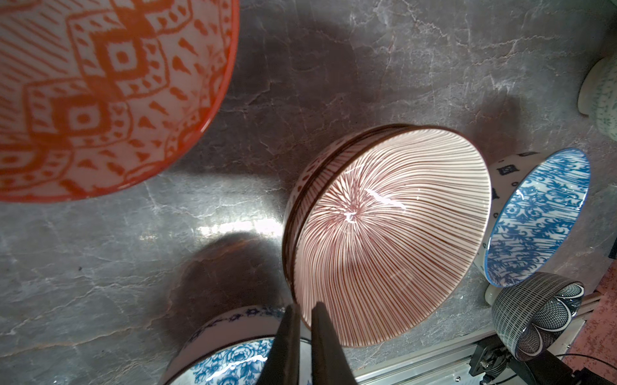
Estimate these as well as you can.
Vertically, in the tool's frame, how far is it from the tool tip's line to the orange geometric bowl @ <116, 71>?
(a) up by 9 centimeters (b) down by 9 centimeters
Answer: (a)
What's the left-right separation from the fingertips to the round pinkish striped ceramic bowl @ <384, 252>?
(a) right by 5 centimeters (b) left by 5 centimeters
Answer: (a)
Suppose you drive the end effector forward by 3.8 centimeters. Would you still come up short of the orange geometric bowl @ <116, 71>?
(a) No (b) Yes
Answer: (b)
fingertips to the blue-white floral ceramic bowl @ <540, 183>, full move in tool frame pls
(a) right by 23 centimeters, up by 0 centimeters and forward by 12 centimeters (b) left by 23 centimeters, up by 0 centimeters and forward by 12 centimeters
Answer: (a)
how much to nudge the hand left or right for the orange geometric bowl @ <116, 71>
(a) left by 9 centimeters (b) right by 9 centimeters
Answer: (a)
